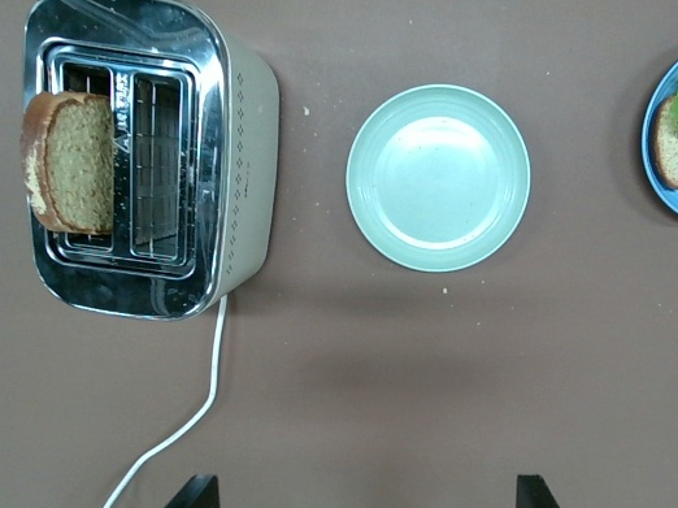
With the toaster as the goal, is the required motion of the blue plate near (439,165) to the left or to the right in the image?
left
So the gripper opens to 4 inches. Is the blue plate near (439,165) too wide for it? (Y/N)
Y
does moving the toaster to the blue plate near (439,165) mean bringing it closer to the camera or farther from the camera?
farther
